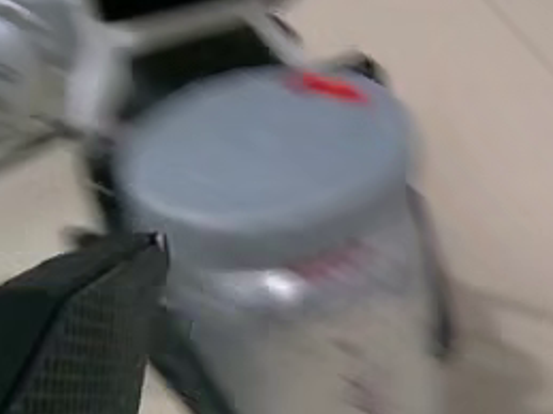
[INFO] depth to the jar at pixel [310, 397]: 15.2 centimetres
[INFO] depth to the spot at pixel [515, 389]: 34.3 centimetres
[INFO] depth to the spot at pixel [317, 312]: 14.0 centimetres
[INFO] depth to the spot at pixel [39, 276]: 8.3 centimetres
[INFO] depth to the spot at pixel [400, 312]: 15.0 centimetres
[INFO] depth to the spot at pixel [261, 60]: 22.0 centimetres
